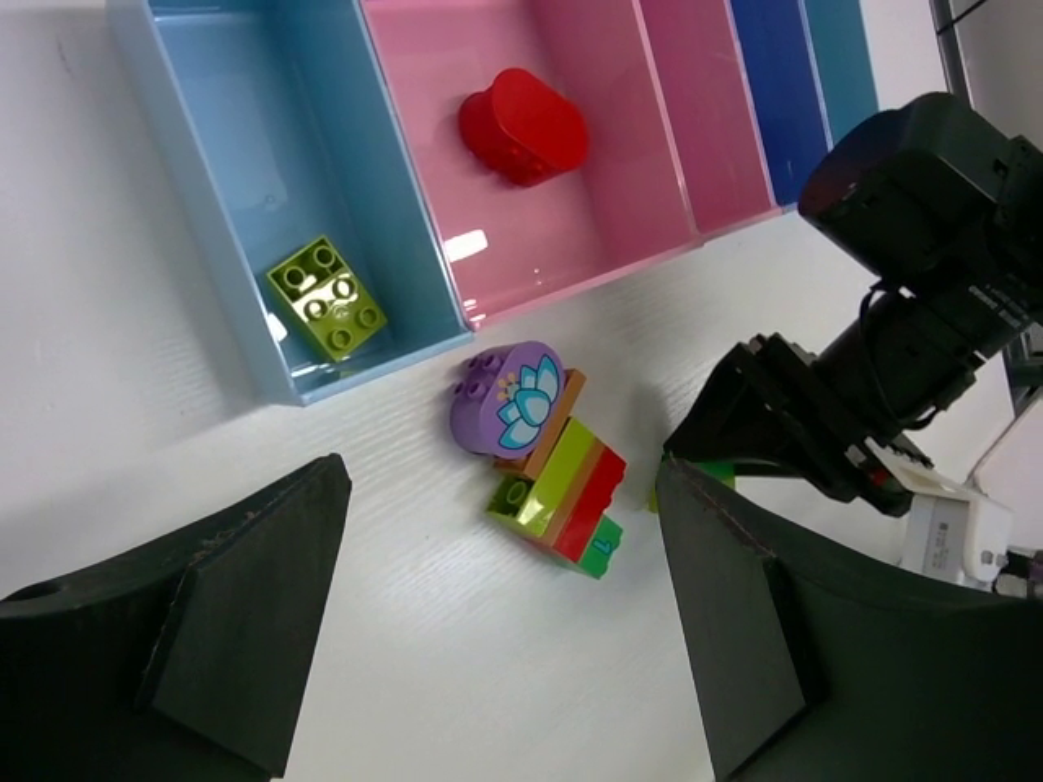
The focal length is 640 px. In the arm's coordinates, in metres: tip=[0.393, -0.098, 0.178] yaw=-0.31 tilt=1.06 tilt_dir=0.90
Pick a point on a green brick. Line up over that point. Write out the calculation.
Green brick: at (316, 285)
Where the gripper would land: (315, 459)
Offset right in the picture ≈ -0.008 m
Offset up in the picture ≈ 0.074 m
Picture right, in the arm's axes = (cos(yaw), sin(yaw)) = (cos(-0.31), sin(-0.31)) = (0.952, -0.305)
Picture up, in the arm's axes = (-sin(yaw), cos(yaw)) = (0.305, 0.952)
Move = offset right × picture right + offset up × picture up = -0.008 × (0.952, -0.305) + 0.074 × (0.305, 0.952) = (0.015, 0.073) m
Target = tip + move = (0.393, -0.098) + (0.015, 0.073) = (0.408, -0.025) m
Distance to move = √(0.015² + 0.073²) = 0.075 m
Lined up before the move (within 0.02 m)? 0.075 ≥ 0.02, so no
